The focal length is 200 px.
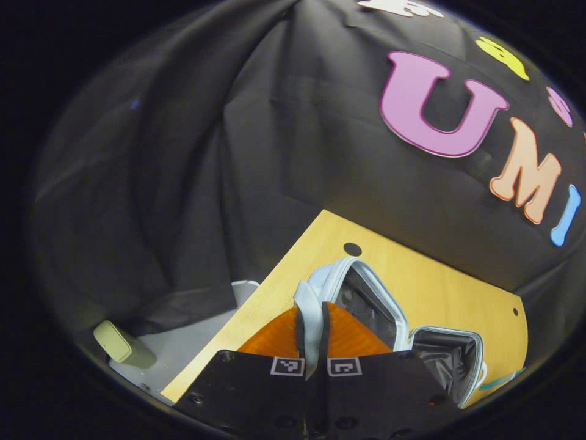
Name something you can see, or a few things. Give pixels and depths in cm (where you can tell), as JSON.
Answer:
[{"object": "yellow wooden table", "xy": [446, 287], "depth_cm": 38.3}, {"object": "small light-blue suitcase", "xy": [376, 305]}]

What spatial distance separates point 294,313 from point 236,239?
688 mm

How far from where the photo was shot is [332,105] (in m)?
0.415

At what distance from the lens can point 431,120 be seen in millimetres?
325

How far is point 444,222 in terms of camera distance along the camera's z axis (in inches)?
17.77

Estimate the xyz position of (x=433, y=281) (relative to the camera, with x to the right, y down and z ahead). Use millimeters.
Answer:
(369, 188, 400)

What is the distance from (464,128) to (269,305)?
0.613 metres

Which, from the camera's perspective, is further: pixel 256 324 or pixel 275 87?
pixel 275 87

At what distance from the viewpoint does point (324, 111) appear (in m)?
0.433

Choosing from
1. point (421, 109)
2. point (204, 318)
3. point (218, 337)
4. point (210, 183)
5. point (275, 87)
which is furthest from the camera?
point (204, 318)

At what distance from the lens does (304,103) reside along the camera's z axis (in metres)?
0.438

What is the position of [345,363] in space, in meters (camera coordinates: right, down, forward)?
(0.020, 0.069, 0.060)

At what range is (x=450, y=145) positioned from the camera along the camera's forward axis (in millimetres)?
332

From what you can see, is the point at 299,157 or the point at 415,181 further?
the point at 299,157

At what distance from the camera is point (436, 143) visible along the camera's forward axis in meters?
0.349

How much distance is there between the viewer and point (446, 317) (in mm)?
298

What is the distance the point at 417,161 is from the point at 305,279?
0.421 meters

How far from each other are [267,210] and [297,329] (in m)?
0.594
